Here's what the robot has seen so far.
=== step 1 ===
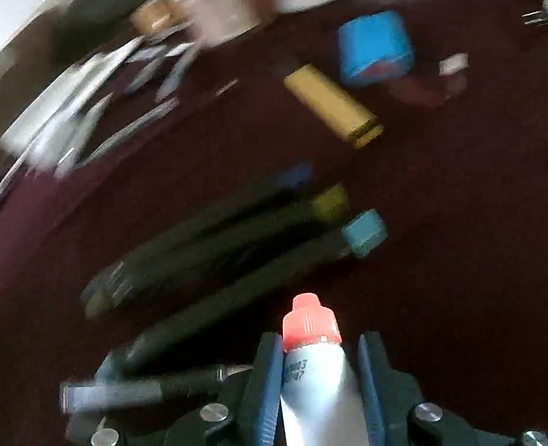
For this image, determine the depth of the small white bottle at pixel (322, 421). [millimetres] 94 millimetres
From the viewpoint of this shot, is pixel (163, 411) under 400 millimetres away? Yep
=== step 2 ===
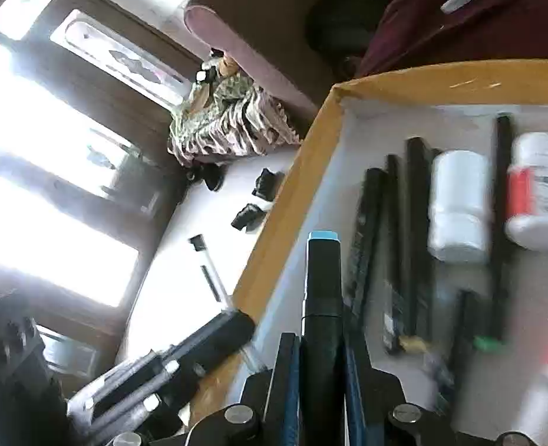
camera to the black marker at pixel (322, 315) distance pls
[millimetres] 119 millimetres
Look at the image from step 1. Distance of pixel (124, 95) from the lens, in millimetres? 367 millimetres
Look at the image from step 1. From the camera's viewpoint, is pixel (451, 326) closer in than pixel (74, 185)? Yep
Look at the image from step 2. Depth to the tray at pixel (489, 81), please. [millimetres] 180 millimetres
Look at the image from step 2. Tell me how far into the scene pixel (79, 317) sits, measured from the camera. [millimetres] 2579 millimetres
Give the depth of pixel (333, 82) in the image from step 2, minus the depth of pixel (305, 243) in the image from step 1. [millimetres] 1207 millimetres
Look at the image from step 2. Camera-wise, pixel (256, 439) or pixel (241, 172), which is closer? Pixel (256, 439)
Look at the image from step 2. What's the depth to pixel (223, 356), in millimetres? 174 millimetres
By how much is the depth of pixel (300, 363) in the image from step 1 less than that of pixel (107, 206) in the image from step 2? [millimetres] 2554 millimetres
